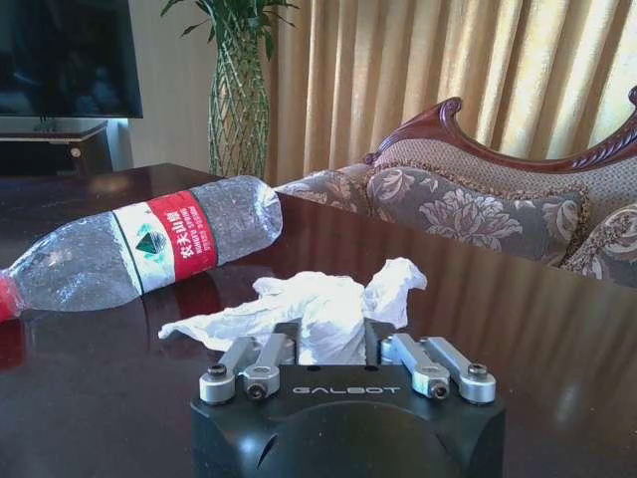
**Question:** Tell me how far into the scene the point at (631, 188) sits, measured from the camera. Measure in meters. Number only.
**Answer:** 1.168

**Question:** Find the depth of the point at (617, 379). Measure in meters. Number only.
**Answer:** 0.216

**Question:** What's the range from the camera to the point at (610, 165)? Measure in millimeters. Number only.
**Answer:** 1222

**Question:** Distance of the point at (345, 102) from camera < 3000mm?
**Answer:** yes

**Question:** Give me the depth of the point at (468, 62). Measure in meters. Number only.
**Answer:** 1.857

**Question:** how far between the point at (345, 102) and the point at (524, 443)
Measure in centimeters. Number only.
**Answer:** 231.0

